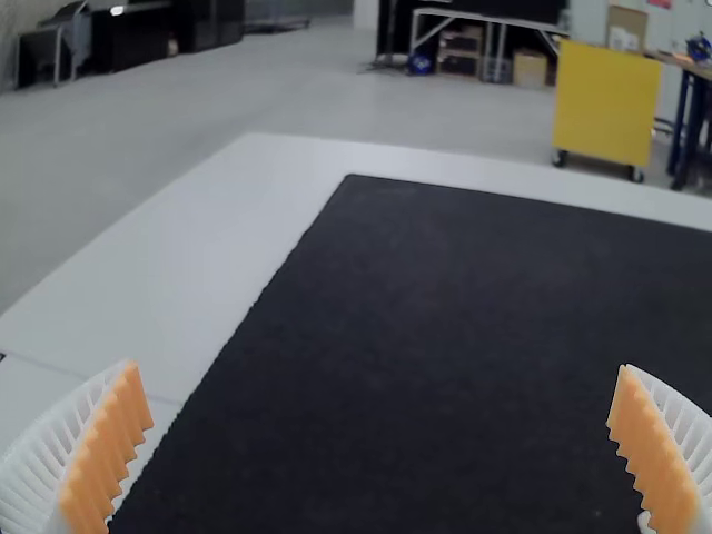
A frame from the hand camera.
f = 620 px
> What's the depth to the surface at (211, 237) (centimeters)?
Somewhere near 68.2 centimeters.
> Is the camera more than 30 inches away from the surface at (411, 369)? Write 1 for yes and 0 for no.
0
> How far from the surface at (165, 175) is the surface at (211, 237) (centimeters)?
Estimated: 288.5 centimeters.
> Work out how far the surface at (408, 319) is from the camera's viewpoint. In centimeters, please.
It's about 54.7 centimeters away.
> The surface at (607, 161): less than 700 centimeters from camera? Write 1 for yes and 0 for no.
1
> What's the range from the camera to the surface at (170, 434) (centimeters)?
That's 38.3 centimeters.
